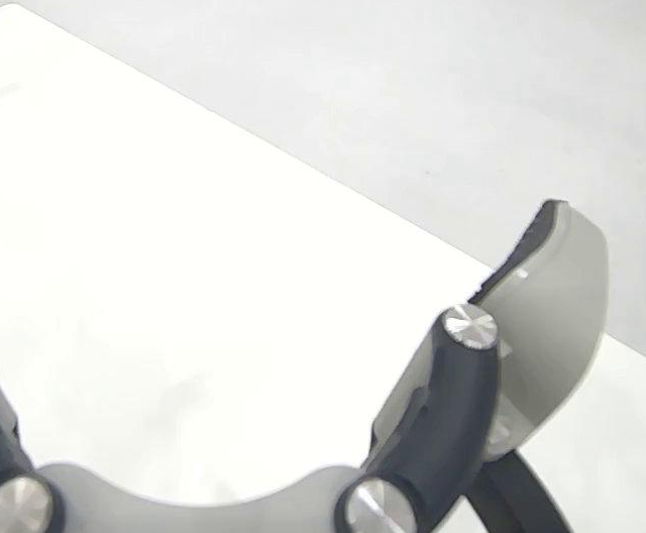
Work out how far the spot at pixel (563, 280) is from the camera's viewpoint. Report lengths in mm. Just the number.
84
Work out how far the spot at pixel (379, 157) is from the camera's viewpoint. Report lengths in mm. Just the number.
1160
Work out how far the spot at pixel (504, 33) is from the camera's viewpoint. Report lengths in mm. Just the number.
1320
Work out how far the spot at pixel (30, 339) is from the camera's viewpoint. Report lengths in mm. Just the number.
363
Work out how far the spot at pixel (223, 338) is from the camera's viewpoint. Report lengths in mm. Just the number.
351
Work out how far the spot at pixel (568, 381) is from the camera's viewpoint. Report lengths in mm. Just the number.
83
